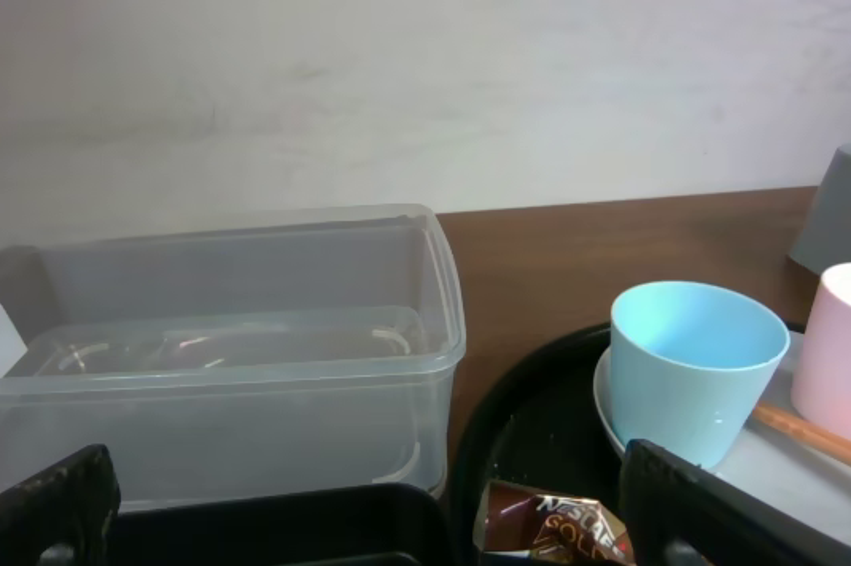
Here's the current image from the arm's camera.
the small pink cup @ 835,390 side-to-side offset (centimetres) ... right by 25.3
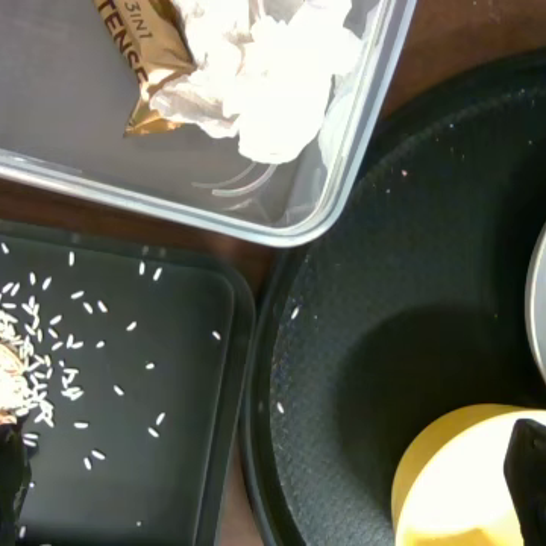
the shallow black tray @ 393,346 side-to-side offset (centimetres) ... right by 6.5
